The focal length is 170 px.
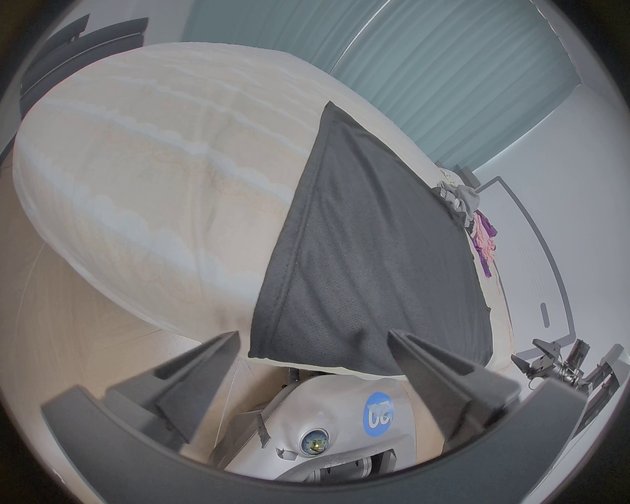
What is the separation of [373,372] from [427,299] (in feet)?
0.39

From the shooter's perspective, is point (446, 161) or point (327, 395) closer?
point (327, 395)

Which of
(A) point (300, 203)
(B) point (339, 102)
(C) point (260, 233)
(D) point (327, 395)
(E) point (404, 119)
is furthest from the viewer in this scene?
(E) point (404, 119)

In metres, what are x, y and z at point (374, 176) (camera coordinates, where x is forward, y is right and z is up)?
(0.233, 0.089, 0.111)

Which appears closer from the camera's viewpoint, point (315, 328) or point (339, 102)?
point (315, 328)

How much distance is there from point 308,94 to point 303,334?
1.462 ft

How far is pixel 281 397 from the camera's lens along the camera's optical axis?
0.25 meters

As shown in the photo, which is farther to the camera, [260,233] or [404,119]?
[404,119]

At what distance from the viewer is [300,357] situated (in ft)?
0.32

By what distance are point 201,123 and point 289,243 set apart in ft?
0.47

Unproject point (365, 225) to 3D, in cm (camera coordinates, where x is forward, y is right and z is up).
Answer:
(16.7, 5.2, 2.6)

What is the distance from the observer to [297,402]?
0.23m

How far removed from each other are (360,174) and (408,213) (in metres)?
0.11

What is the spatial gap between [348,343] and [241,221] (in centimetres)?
11.1

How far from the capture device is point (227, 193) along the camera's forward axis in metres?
0.11

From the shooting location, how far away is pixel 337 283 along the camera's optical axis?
123mm

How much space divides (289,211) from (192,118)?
13.7 centimetres

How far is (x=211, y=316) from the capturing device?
8.8cm

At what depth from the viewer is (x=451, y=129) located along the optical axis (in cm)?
111.3

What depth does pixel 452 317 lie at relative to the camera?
218 mm

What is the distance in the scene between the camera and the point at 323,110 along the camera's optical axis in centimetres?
28.2

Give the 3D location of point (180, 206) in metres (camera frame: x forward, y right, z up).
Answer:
(0.088, -0.082, 0.028)

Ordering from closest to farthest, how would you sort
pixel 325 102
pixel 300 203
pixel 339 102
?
pixel 300 203 < pixel 325 102 < pixel 339 102
